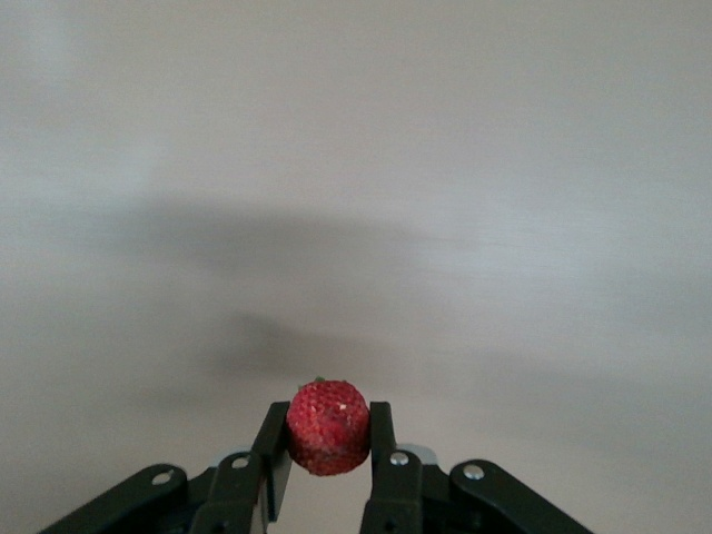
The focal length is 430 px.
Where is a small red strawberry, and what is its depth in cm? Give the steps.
Position in the image: (327, 416)
Endpoints: (327, 381), (327, 474)
Apparent span = 474 - 381 = 93 px
Physical span ≈ 3.0 cm
Depth = focal length × physical span / apparent span = 430 × 3.0 / 93 = 13.9 cm
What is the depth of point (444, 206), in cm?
26.1
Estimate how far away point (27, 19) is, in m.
0.26
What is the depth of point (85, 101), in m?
0.27
